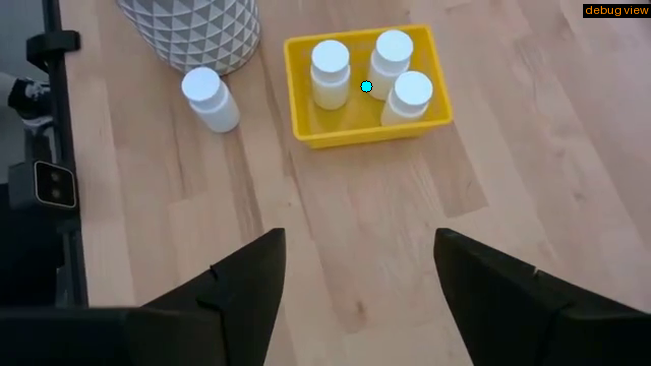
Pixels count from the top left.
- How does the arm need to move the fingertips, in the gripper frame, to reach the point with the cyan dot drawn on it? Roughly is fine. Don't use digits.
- thirty-four millimetres right; twenty-eight millimetres up; two hundred ninety-five millimetres forward
